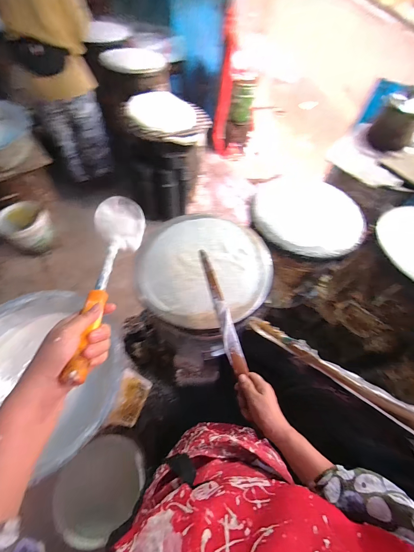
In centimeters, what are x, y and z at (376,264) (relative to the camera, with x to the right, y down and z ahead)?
(56.9, -3.8, 82.7)

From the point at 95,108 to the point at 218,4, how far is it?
3.685ft

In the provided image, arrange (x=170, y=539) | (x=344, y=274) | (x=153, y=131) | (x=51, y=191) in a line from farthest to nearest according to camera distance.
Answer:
(x=51, y=191), (x=153, y=131), (x=344, y=274), (x=170, y=539)

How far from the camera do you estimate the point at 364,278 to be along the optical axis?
2.959ft

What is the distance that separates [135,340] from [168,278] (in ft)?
2.89

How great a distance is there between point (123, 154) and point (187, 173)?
0.64 meters

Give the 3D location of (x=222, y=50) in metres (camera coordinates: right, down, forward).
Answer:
(0.113, -1.678, 1.839)

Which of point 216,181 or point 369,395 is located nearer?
point 369,395

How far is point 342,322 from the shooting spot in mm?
1094

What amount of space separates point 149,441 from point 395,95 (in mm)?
1873

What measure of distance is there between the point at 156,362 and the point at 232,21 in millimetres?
2285

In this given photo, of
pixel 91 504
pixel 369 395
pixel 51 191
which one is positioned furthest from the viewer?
pixel 51 191

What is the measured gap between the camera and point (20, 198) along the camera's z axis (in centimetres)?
163.2

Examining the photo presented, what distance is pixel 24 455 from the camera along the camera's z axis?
275 millimetres

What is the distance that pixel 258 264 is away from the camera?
0.71 meters

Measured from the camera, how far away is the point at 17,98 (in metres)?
1.68

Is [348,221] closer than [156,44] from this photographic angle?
Yes

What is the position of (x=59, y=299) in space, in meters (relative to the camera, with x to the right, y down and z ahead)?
(-0.491, 0.078, 0.821)

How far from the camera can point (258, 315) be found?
3.449ft

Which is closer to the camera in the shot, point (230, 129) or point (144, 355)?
point (144, 355)

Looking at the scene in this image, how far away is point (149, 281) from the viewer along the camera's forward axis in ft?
2.19

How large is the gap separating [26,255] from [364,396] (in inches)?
78.61

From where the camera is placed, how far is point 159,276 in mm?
674
